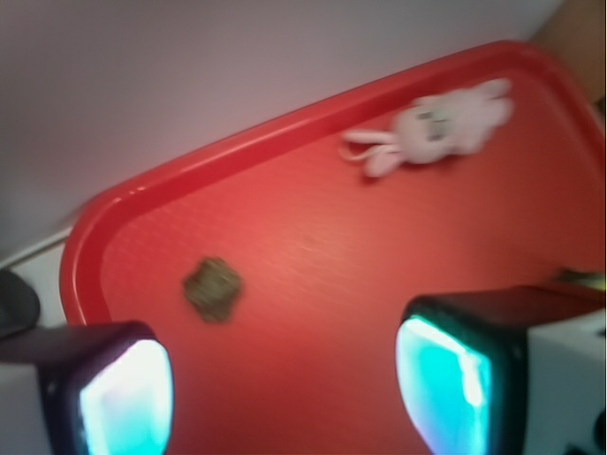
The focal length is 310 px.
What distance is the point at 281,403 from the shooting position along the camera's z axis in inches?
7.01

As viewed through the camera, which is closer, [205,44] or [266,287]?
[205,44]

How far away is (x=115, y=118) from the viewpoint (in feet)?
0.497

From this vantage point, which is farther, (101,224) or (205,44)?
(101,224)

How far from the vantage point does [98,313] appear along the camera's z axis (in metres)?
0.177

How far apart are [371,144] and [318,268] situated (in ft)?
0.308

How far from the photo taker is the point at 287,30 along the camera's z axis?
150 mm

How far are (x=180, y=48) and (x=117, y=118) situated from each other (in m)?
0.049

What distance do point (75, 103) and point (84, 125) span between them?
1.4 cm

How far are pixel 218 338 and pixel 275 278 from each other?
4.9cm

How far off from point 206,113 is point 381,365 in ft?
0.594

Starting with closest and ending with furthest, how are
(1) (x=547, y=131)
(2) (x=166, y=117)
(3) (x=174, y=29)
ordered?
(3) (x=174, y=29)
(2) (x=166, y=117)
(1) (x=547, y=131)

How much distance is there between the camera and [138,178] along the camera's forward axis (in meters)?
0.191

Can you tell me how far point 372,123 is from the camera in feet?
0.719

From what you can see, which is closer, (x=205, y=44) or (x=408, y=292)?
(x=205, y=44)

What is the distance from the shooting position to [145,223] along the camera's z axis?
193 millimetres

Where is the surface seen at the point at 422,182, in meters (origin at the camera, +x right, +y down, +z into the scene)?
(0.093, -0.034, 0.215)

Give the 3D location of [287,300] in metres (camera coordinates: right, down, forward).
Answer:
(0.000, 0.041, 0.190)

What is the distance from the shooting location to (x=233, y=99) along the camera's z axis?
175 millimetres

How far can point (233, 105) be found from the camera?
0.180 meters

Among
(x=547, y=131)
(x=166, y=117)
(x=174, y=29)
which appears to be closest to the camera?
(x=174, y=29)

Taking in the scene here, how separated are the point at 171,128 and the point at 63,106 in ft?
0.178

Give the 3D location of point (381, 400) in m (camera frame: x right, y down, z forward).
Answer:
(0.056, 0.101, 0.182)
